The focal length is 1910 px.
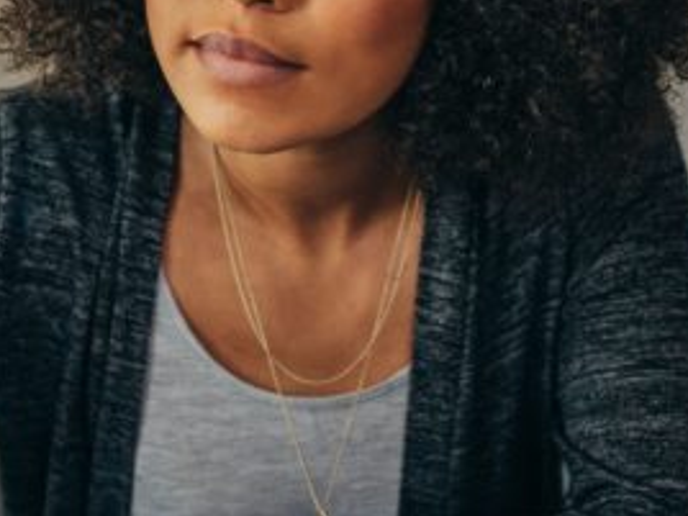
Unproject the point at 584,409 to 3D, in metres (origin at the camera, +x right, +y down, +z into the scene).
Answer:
(0.15, 0.09, 1.16)

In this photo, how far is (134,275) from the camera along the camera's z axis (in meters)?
1.24

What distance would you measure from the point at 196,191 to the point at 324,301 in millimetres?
118

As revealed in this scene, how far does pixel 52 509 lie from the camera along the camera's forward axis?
1.25 meters

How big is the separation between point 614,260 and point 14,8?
0.49 m

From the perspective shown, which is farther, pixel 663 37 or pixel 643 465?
pixel 663 37

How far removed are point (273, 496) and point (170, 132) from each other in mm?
255

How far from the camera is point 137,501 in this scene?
124 cm

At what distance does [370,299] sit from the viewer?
1.32 metres

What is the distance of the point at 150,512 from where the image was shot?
4.08ft

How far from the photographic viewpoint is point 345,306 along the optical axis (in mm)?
1321

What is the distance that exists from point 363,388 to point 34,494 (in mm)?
229

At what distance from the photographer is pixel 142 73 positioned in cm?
132

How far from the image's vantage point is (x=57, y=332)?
48.6 inches

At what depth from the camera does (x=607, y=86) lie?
1295 mm

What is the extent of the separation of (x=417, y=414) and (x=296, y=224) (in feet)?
0.62

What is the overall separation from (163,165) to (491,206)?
8.7 inches

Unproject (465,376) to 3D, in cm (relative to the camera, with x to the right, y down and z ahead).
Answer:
(8, 8, 122)

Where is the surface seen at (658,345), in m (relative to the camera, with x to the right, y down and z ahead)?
(0.19, 0.05, 1.16)

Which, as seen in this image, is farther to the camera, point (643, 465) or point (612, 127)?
point (612, 127)

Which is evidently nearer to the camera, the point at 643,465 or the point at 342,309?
the point at 643,465
